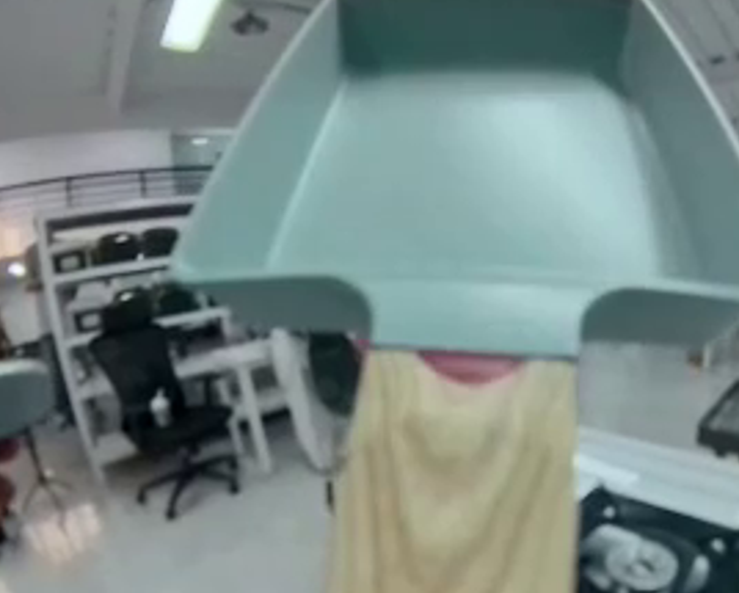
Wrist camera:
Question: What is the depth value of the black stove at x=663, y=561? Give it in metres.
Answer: I'd say 0.280 m.

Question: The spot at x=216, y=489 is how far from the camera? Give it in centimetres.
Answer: I'd say 237.0 cm.

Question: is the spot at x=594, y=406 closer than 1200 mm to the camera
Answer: Nope.

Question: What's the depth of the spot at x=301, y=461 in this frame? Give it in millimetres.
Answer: Roughly 2629 mm.

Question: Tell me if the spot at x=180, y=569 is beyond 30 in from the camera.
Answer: Yep.

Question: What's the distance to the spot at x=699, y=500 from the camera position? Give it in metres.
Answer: Around 0.471 m.

